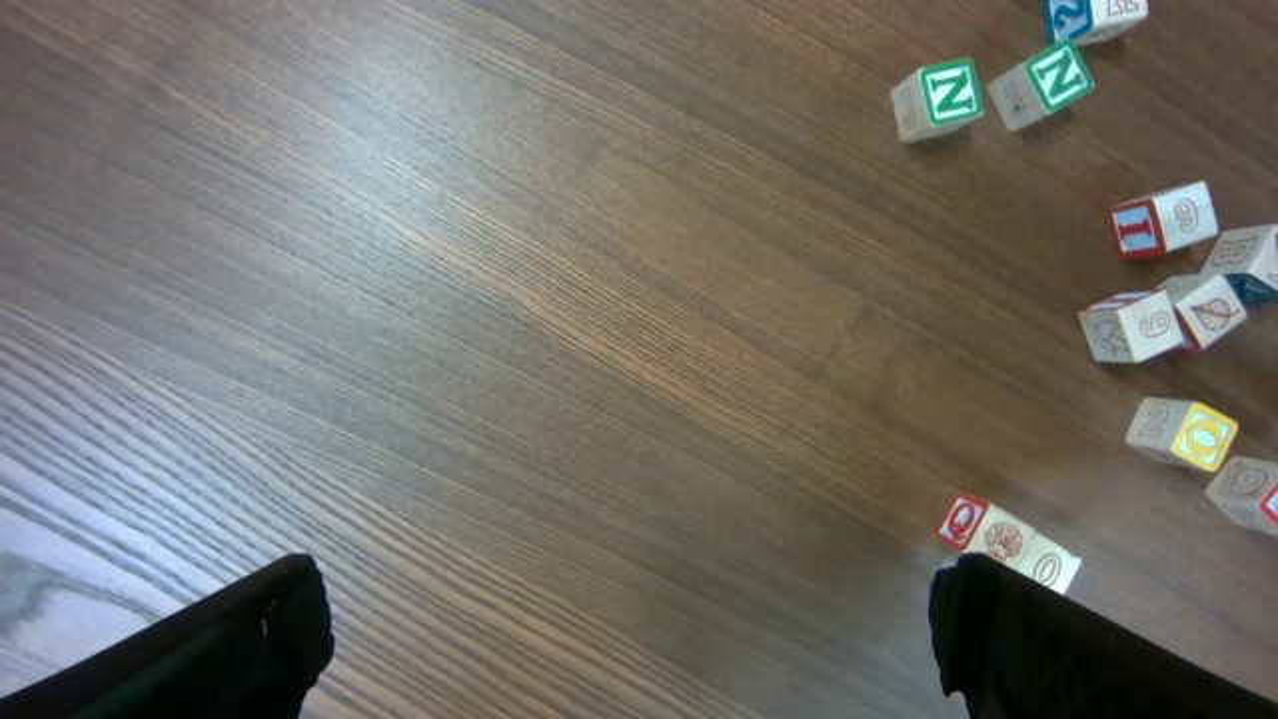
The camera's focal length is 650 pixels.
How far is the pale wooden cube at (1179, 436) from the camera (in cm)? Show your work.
Real span ~ 3.3 cm
Endpoints: (1168, 462), (1195, 404)
Apparent span = sqrt((1195 - 1168)**2 + (462 - 404)**2) = 64 px
Distance = focal length * real span / apparent span = 650 * 3.3 / 64 = 33.5 cm
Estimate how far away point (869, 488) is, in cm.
35.5
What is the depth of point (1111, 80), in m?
0.360
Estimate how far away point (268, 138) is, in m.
0.323
